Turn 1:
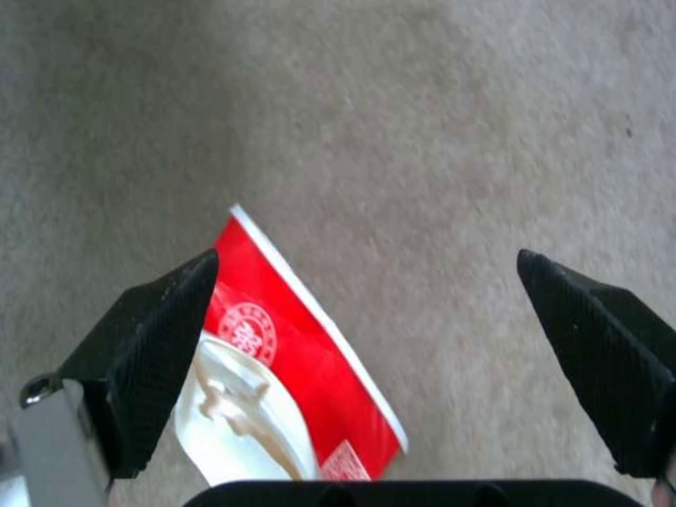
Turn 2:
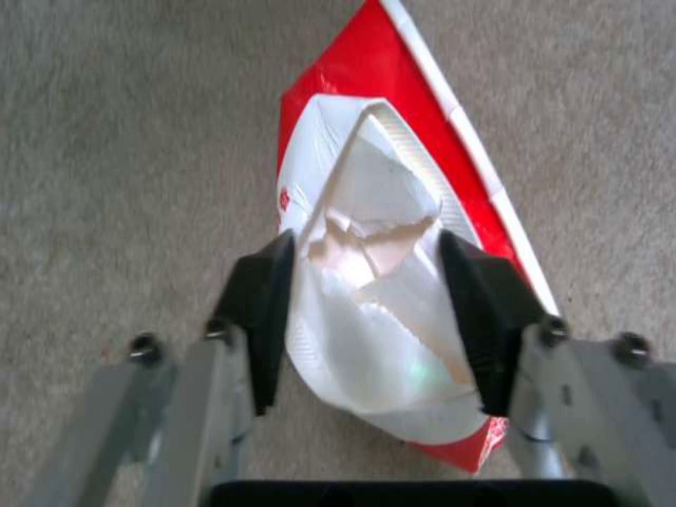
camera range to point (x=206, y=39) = 15.3 cm.
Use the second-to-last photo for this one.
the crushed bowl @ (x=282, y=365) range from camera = 21.1 cm.
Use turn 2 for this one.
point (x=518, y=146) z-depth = 16.9 cm.
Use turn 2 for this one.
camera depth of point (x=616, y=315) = 17.3 cm.
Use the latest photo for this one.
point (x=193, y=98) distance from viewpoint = 15.2 cm.
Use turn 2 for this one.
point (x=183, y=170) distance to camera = 15.1 cm.
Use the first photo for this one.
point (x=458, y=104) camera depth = 28.0 cm.
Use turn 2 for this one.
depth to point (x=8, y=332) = 14.2 cm.
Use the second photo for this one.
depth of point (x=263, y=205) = 15.5 cm.
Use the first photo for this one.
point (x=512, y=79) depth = 29.2 cm.
